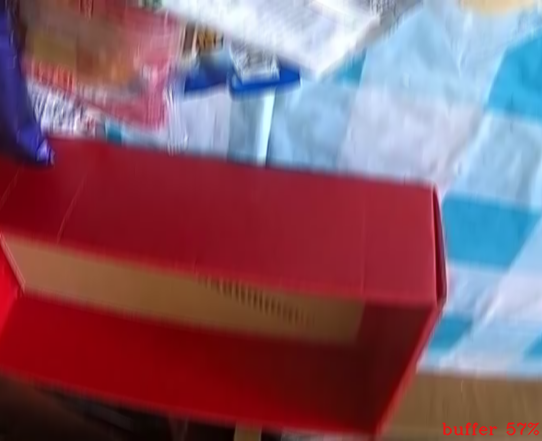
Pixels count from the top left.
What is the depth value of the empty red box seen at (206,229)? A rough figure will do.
27 cm.
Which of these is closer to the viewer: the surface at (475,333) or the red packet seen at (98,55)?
The red packet seen at (98,55).
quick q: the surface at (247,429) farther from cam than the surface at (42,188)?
Yes.
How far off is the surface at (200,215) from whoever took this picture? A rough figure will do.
27 cm.
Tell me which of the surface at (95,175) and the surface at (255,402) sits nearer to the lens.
The surface at (95,175).
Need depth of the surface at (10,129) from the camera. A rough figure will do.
25 cm.
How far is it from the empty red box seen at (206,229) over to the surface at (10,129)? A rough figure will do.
10 cm.
